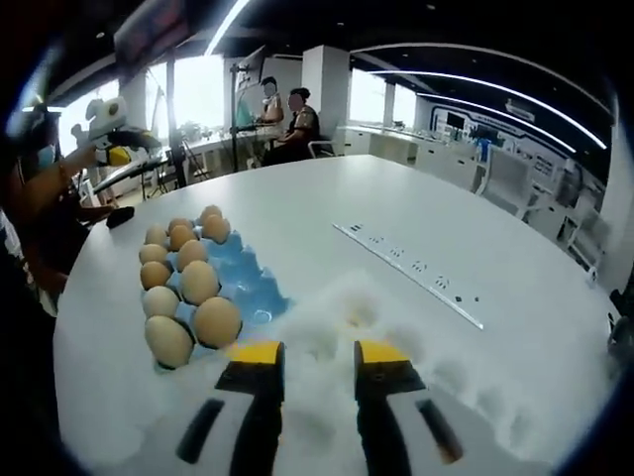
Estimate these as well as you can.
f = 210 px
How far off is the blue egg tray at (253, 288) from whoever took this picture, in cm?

Close to 19.6 centimetres.

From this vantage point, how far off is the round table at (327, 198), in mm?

The depth is 446 millimetres.

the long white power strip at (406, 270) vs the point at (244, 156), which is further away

The point at (244, 156) is deeper.

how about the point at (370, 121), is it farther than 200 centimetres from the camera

Yep.

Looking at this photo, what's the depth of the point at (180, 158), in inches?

Roughly 24.7 inches.

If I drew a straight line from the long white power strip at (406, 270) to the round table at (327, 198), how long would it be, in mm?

approx 250 millimetres

